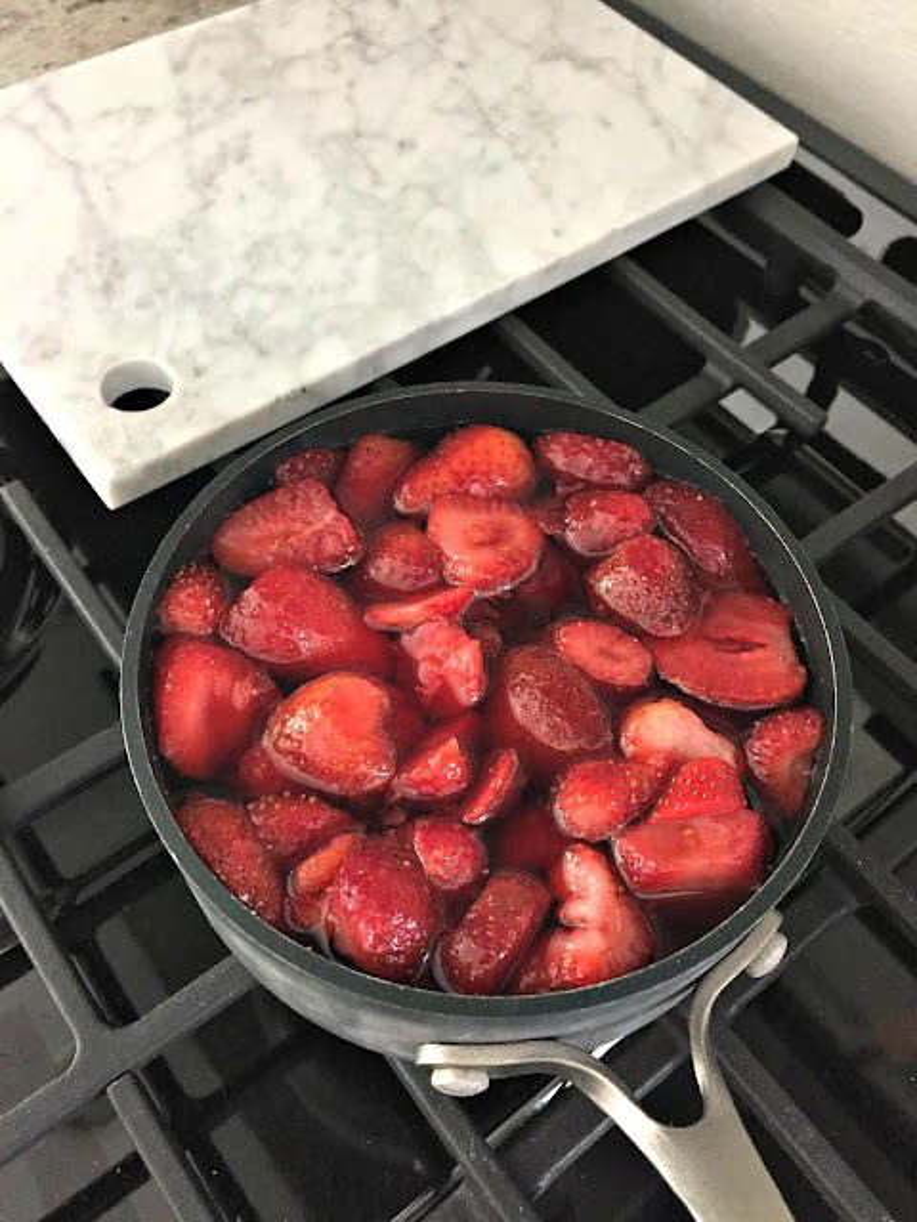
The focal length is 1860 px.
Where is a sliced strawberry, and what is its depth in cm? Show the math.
Pixel: (302, 627)
Edges: (234, 604), (390, 653)
Apparent size = sqrt((390 - 234)^2 + (653 - 604)^2) = 164 px
True size ≈ 4.4 cm
Distance from the camera = focal length * true size / apparent size = 1860 * 4.4 / 164 = 49.9 cm
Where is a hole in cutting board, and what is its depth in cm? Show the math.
Pixel: (136, 384)
Edges: (100, 390), (174, 379)
Apparent size = sqrt((174 - 100)^2 + (390 - 379)^2) = 75 px
True size ≈ 2.5 cm
Distance from the camera = focal length * true size / apparent size = 1860 * 2.5 / 75 = 62.0 cm
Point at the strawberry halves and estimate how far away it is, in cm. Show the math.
Pixel: (736, 653)
Edges: (652, 652), (795, 653)
Apparent size = sqrt((795 - 652)^2 + (653 - 652)^2) = 143 px
True size ≈ 3.9 cm
Distance from the camera = focal length * true size / apparent size = 1860 * 3.9 / 143 = 50.7 cm
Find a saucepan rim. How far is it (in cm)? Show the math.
Pixel: (447, 1001)
Edges: (127, 669), (837, 795)
Apparent size = sqrt((837 - 127)^2 + (795 - 669)^2) = 721 px
True size ≈ 16.9 cm
Distance from the camera = focal length * true size / apparent size = 1860 * 16.9 / 721 = 43.6 cm
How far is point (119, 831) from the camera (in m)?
0.532
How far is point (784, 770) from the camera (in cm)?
47.8
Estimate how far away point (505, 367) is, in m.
0.646
